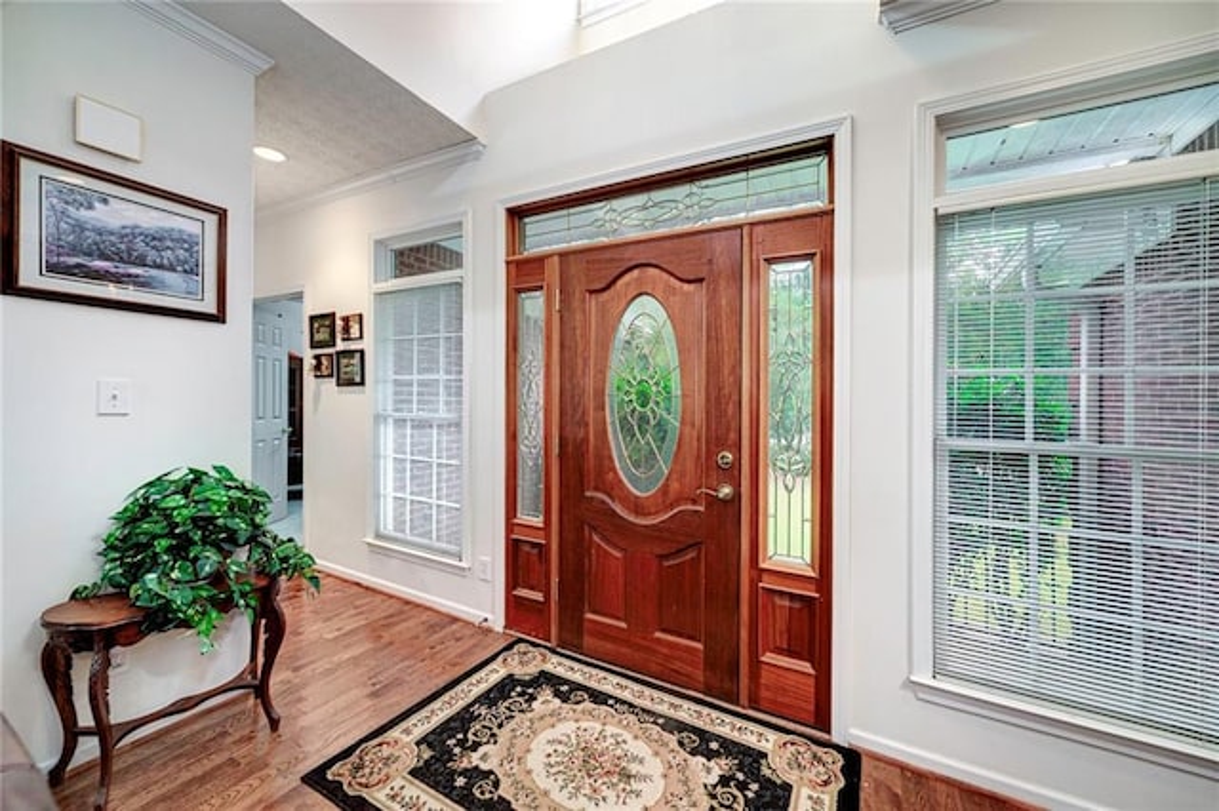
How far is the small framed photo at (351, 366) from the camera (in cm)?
330.7
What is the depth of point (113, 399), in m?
1.76
